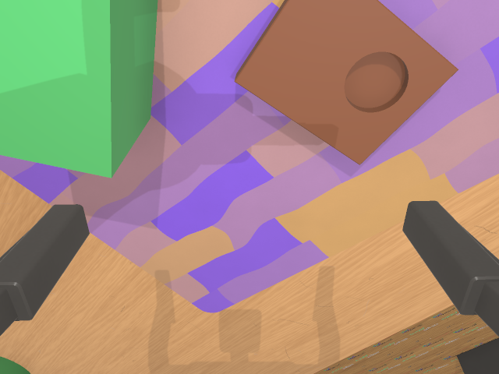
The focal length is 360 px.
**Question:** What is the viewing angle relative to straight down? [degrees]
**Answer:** 36 deg.

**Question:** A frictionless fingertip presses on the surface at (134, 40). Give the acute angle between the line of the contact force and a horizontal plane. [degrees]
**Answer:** 0 deg.

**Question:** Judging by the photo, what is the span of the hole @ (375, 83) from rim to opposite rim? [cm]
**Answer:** 3 centimeters.

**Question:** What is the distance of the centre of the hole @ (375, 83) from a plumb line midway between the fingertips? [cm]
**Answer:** 6 centimeters.

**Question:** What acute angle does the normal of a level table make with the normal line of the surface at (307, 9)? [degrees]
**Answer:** 0 deg.

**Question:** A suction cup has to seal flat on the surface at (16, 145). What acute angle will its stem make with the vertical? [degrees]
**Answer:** 0 deg.

